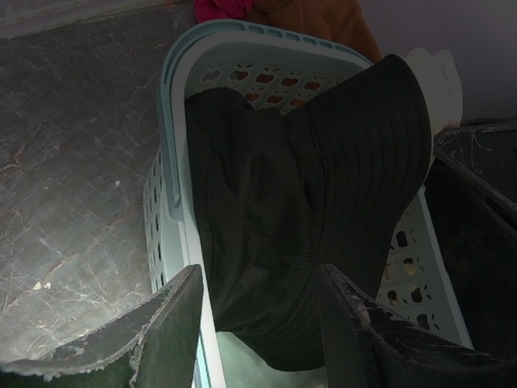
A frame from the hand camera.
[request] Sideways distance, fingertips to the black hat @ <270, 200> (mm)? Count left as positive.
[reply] -5
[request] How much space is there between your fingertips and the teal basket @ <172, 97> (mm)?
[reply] 122
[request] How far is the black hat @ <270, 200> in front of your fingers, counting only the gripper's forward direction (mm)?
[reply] 62
